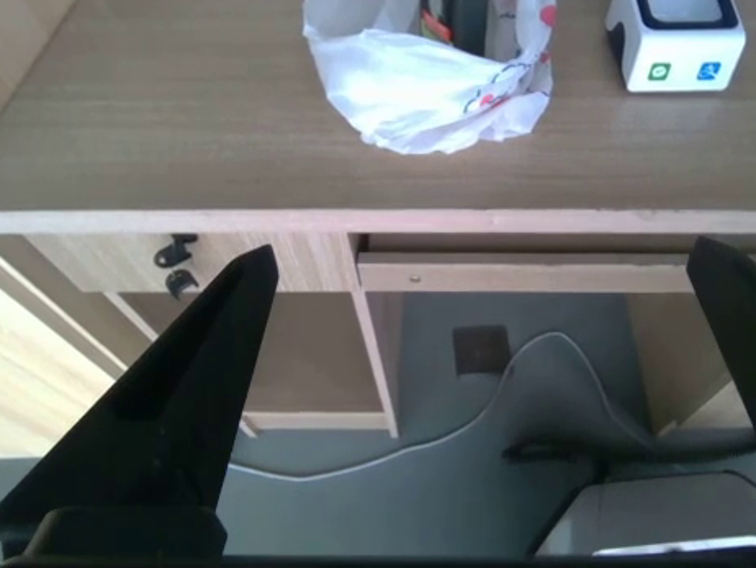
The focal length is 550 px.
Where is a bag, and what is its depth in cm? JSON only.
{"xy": [427, 99], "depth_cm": 41.4}
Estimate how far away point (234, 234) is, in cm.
46.6
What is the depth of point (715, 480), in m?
0.826
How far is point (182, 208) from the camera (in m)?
0.421
